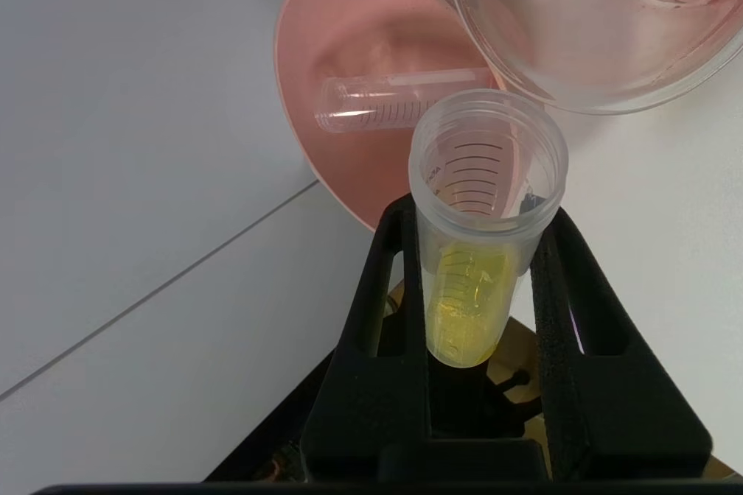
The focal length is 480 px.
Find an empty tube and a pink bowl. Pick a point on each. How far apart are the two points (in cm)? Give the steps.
Empty tube: at (388, 101), depth ≈ 26.9 cm
Pink bowl: at (357, 164), depth ≈ 29.5 cm
Gap in the image plane ≈ 3.9 cm
Depth gap = 29.5 - 26.9 = 2.6 cm
Total distance = sqrt(gap in the image plane^2 + depth gap^2) = sqrt(3.9^2 + 2.6^2) = 4.7 cm
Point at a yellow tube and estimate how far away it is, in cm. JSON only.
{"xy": [476, 258], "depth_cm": 10.6}
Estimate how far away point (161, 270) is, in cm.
35.3
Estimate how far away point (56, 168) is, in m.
0.251
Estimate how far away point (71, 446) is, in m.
0.367
